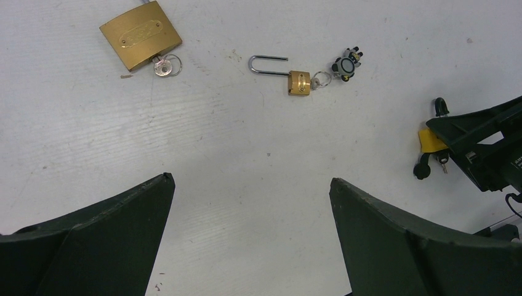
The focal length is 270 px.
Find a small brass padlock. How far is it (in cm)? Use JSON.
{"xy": [140, 33], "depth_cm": 27.8}
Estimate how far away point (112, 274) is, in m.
0.092
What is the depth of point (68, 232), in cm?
7.2
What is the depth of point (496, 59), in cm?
45.7
